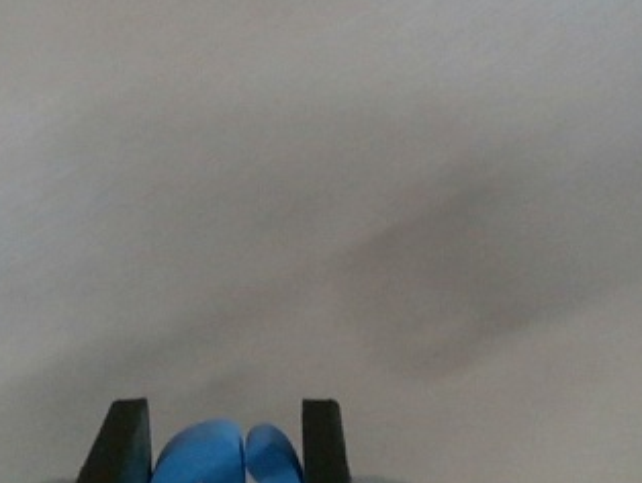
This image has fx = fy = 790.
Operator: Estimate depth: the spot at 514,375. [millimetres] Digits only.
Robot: 221
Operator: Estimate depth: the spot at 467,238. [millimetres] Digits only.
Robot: 213
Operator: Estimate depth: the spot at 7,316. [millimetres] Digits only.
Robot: 229
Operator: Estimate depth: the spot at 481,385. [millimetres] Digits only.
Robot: 223
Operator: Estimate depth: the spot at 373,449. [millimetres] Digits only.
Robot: 230
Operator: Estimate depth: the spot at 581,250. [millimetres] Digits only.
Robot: 212
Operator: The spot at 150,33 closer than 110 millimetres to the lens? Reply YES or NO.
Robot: NO
